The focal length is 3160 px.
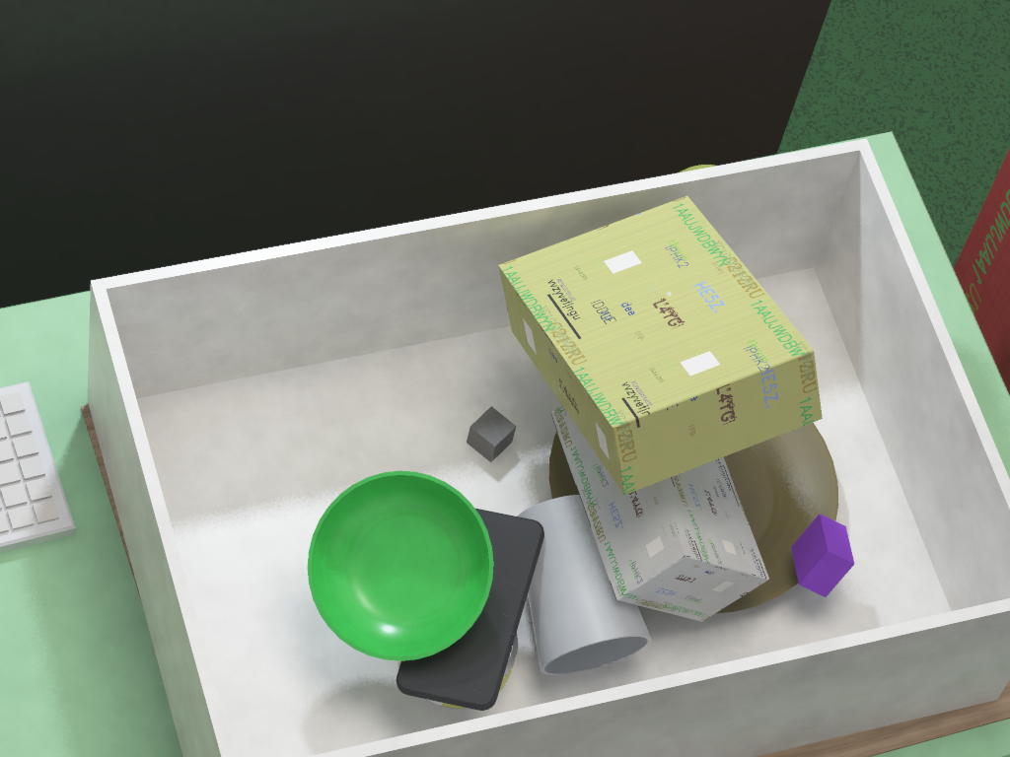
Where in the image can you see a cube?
[490, 434]

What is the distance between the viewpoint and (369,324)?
2.406m

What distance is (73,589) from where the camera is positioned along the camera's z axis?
2318 millimetres

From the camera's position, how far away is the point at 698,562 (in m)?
2.248

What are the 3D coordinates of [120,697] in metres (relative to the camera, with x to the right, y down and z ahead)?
(-0.277, 0.230, 2.279)

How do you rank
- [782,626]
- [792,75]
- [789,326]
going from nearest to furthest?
[789,326], [782,626], [792,75]

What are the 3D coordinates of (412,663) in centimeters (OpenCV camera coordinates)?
(-6.5, 20.2, 224.1)

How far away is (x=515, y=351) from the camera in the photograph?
2463mm

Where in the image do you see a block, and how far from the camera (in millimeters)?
[823,555], 2321 millimeters

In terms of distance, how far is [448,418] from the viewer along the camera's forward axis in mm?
2425

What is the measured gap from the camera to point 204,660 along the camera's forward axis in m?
2.113

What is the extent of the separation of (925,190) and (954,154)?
68 mm

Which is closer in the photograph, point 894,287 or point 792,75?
point 894,287

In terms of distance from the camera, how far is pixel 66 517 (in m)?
2.331

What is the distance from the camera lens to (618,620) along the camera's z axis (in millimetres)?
2264

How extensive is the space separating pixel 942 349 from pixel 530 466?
32.9cm

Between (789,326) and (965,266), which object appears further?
(965,266)

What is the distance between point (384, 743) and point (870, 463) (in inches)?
21.13

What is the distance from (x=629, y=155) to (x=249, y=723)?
0.780 m
